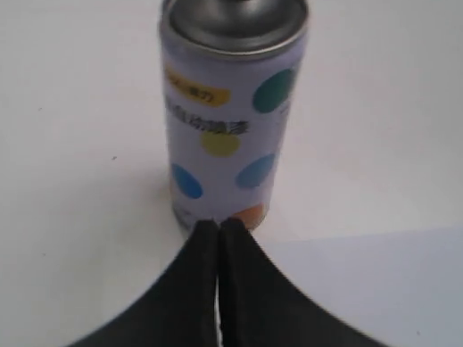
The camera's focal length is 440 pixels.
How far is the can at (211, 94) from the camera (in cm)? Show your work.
Real size ~ 5.3 cm
Edges: (163, 94), (292, 94)
Size in pixels = 292 - 163 = 129 px
Distance from the camera = focal length * real size / size in pixels = 440 * 5.3 / 129 = 18.1 cm
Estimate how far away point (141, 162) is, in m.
0.286
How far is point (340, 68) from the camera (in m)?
0.352
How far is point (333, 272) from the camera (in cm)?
23.9
